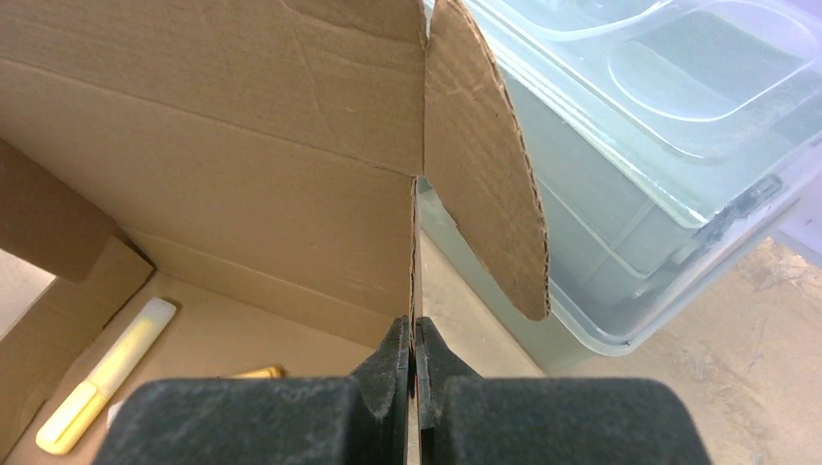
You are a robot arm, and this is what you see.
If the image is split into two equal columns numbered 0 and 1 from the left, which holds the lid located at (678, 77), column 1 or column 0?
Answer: column 1
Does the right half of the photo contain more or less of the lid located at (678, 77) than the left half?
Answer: more
